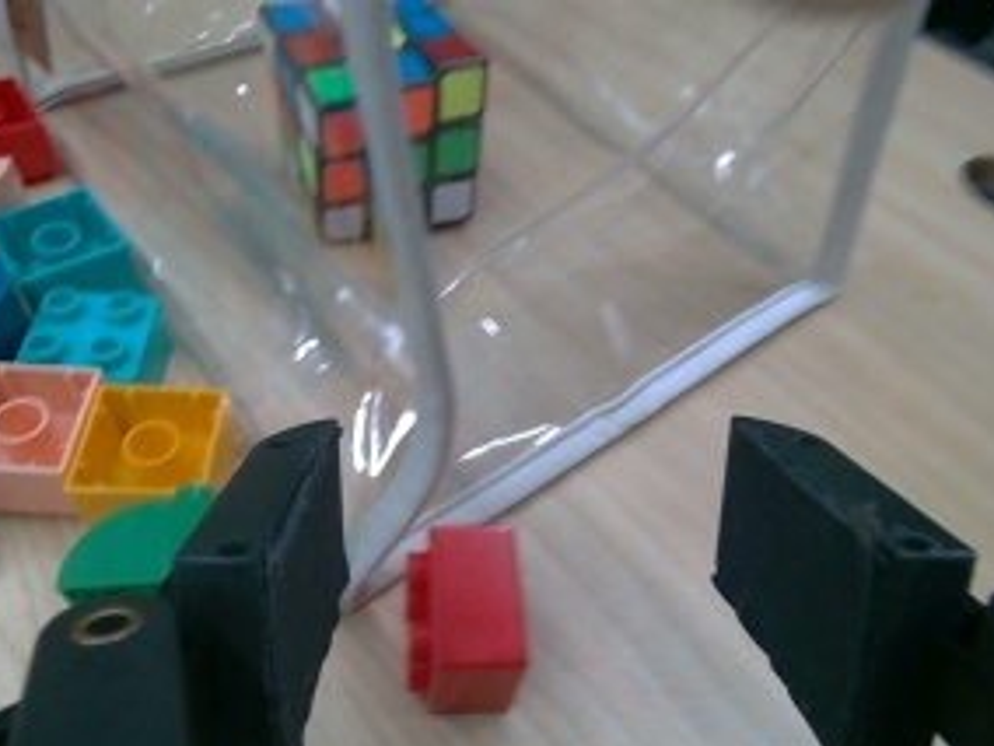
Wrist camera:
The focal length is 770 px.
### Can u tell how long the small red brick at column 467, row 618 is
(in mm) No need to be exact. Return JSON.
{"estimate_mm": 41}

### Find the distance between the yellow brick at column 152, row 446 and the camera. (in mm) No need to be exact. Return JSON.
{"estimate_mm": 187}

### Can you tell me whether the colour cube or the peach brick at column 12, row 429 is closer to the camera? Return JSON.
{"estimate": "peach brick"}

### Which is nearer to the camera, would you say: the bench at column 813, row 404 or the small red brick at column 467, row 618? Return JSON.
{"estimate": "small red brick"}

